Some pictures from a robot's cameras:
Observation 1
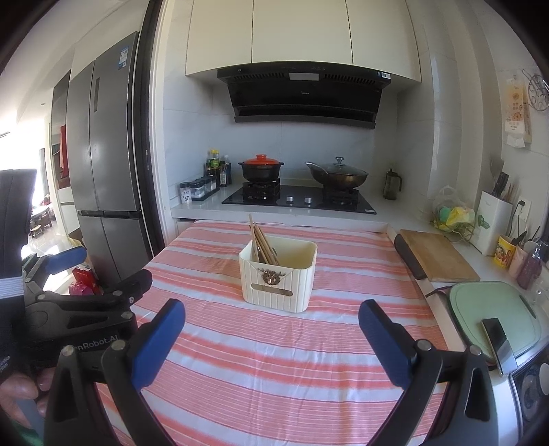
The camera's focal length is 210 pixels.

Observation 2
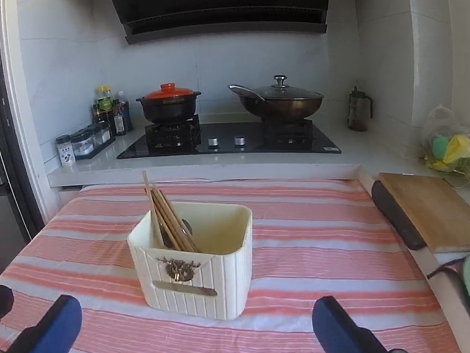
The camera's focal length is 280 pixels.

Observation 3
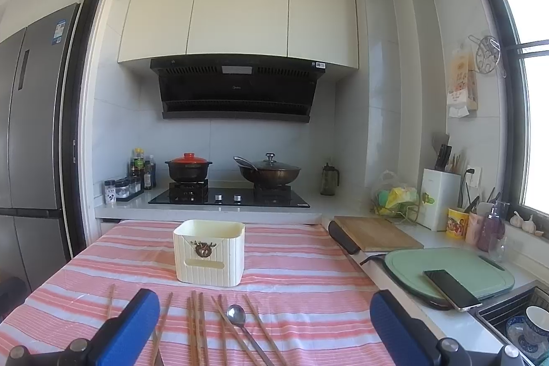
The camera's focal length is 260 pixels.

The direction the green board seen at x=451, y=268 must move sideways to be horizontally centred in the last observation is left.
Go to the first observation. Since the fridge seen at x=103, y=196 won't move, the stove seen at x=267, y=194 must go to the left in the image to meet it.
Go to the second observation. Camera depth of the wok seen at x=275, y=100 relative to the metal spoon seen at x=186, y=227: farther.
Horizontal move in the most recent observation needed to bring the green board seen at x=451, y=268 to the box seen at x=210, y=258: left.
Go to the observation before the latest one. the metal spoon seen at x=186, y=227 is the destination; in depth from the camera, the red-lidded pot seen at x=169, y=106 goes closer
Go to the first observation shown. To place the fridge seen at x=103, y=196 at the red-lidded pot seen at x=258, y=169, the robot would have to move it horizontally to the right in the image.
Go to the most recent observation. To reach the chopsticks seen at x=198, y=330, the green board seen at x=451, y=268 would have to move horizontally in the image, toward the left.
